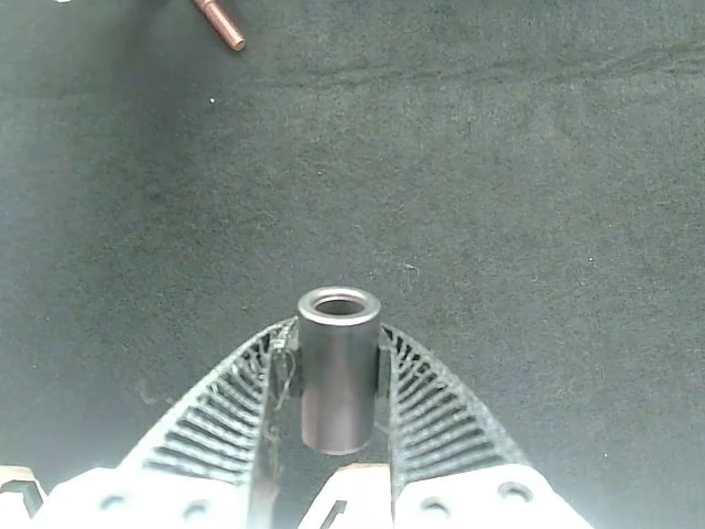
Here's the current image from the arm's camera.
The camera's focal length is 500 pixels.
How far is the sleeve at (336, 391) from me, looking through this camera? (Unit: mm)

123 millimeters.

Can you tell how far pixel (379, 374) is from the camera? (Unit: mm)

127 millimeters.

In this picture, how far from the camera is pixel (422, 67)? (Unit: mm)

287 millimeters.

what depth is pixel (25, 152) at
(Unit: mm)

306 millimeters.

Find the distance between pixel (449, 213) and pixel (577, 68). (Unit: mm)

108 millimeters.

